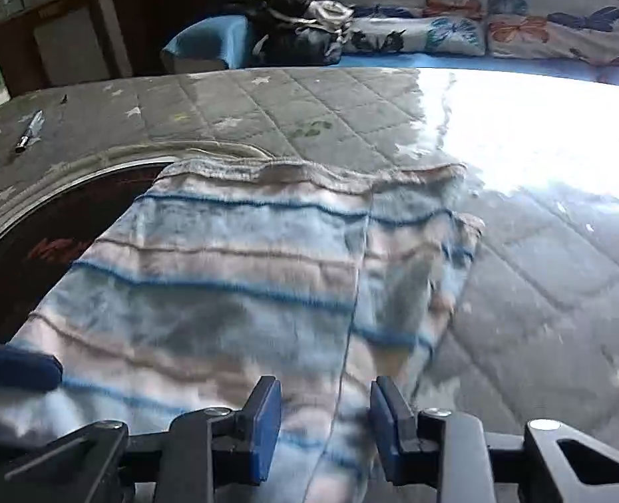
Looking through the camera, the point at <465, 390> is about 0.189 metres away.
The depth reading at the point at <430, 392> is 0.192 metres.
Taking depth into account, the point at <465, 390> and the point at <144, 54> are 2.957 metres apart.
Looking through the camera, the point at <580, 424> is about 0.165 metres away.
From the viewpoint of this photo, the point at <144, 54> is 2.666 metres away.
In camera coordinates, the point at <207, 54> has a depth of 1.433 metres.
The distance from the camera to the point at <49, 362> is 0.204 metres.
